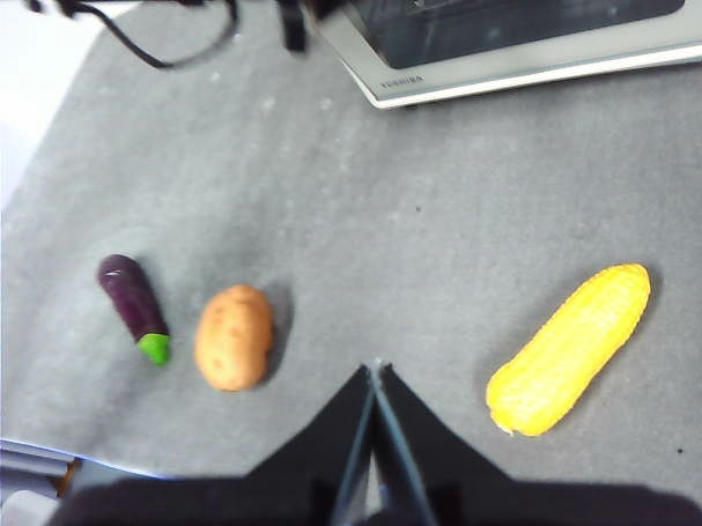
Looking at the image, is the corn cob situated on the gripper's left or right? Right.
